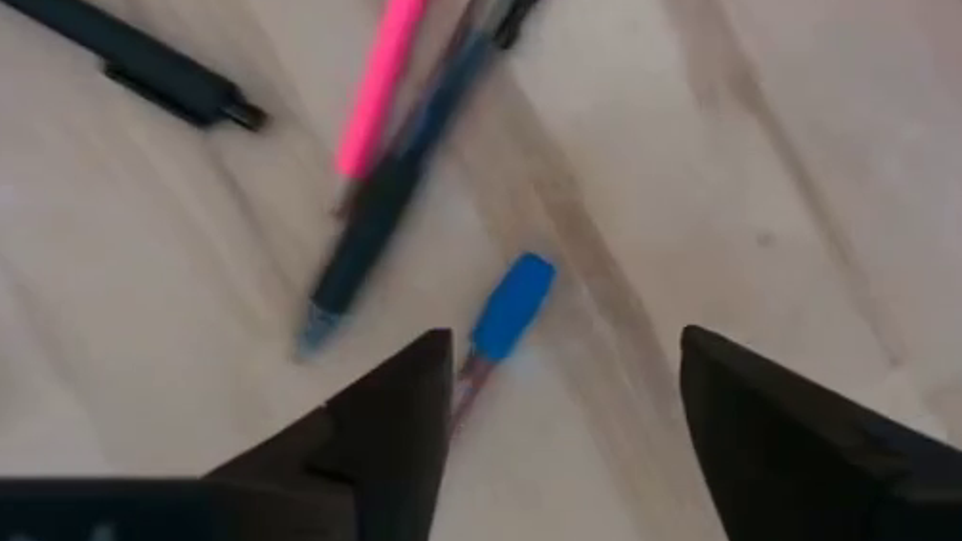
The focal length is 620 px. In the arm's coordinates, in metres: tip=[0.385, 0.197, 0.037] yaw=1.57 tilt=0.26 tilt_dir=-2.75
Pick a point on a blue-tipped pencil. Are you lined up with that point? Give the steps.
Blue-tipped pencil: pixel (513, 304)
Where the gripper would land: (568, 312)
Error right in the picture: about -0.012 m
Error up in the picture: about 0.003 m
Picture right, in the arm's axes = (cos(yaw), sin(yaw)) = (cos(1.57), sin(1.57)) = (0.001, 1.000)
Picture up, in the arm's axes = (-sin(yaw), cos(yaw)) = (-1.000, 0.001)
Move = error right * picture right + error up * picture up = -0.012 * (0.001, 1.000) + 0.003 * (-1.000, 0.001) = (-0.003, -0.012) m
Goal = tip + move = (0.385, 0.197) + (-0.003, -0.012) = (0.382, 0.185) m
Distance to move = sqrt((-0.003)^2 + (-0.012)^2) = 0.012 m
Lined up (within 0.02 m)? 0.012 < 0.02, so yes
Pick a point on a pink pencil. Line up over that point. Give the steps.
Pink pencil: pixel (393, 43)
Where the gripper would land: (568, 312)
Error right in the picture: about -0.037 m
Error up in the picture: about 0.058 m
Picture right, in the arm's axes = (cos(yaw), sin(yaw)) = (cos(1.57), sin(1.57)) = (0.001, 1.000)
Picture up, in the arm's axes = (-sin(yaw), cos(yaw)) = (-1.000, 0.001)
Move = error right * picture right + error up * picture up = -0.037 * (0.001, 1.000) + 0.058 * (-1.000, 0.001) = (-0.058, -0.037) m
Goal = tip + move = (0.385, 0.197) + (-0.058, -0.037) = (0.327, 0.160) m
Distance to move = sqrt((-0.058)^2 + (-0.037)^2) = 0.069 m
Lined up to begin with (within 0.02 m)? 0.069 >= 0.02, so no
